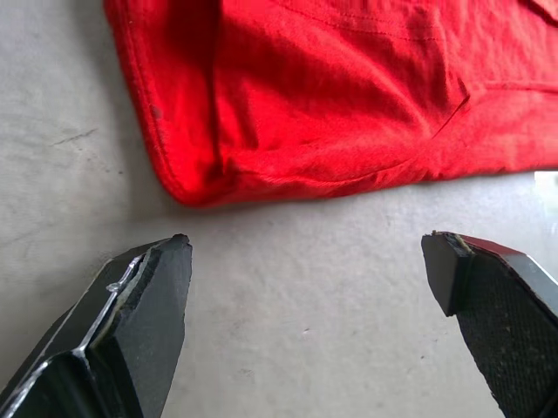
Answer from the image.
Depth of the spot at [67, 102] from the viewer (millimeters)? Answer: 101 mm
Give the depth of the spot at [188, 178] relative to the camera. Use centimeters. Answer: 10.6 cm
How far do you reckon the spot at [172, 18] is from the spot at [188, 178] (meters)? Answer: 0.050 m
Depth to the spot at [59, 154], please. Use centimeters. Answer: 9.9 cm
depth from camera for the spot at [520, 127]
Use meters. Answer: 0.210 m
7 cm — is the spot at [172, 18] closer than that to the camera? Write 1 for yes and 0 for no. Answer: 0
